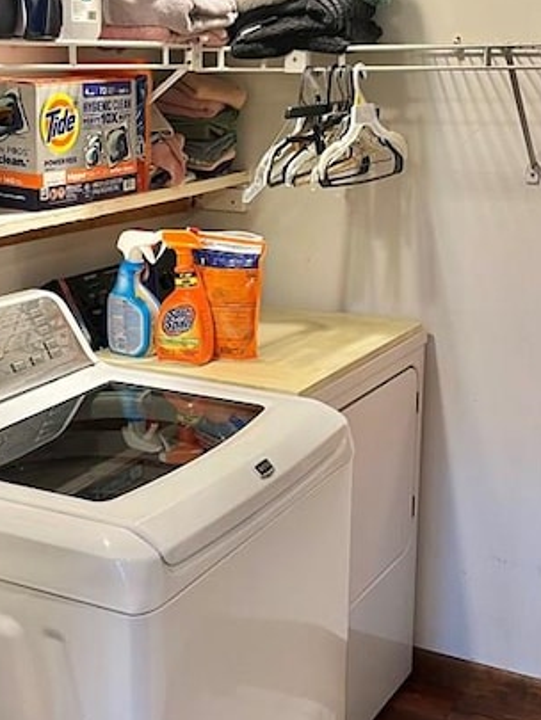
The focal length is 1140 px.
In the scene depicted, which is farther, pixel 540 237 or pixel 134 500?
pixel 540 237

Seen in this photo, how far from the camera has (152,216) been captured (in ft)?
8.88

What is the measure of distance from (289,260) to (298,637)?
48.7 inches

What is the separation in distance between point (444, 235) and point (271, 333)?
0.47m

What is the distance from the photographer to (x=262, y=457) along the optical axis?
1.68 meters

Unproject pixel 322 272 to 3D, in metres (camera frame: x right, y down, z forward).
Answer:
(0.13, -0.21, 2.79)

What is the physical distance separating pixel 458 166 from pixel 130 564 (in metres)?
1.51

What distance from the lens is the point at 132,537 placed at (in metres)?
1.41

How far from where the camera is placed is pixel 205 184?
2.55 metres

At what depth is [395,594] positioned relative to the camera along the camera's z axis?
8.86 ft

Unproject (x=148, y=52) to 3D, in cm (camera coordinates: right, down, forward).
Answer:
(-27, -68, 250)

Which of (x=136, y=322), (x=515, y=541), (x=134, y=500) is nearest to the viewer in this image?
(x=134, y=500)

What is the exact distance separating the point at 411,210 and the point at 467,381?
1.38 ft

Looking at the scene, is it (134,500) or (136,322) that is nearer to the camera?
(134,500)

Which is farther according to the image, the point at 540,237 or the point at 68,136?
the point at 540,237

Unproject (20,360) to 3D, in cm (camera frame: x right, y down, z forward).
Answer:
(-44, 0, 198)

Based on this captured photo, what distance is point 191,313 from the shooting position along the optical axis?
7.41ft

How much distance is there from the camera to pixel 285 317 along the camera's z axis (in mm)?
2707

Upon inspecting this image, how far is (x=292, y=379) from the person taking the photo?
2161mm

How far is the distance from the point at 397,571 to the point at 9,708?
1.35 m

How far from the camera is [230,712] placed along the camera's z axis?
1629 mm

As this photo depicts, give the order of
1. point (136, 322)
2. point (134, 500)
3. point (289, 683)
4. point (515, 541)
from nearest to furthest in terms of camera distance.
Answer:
point (134, 500) → point (289, 683) → point (136, 322) → point (515, 541)

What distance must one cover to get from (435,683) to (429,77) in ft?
4.81
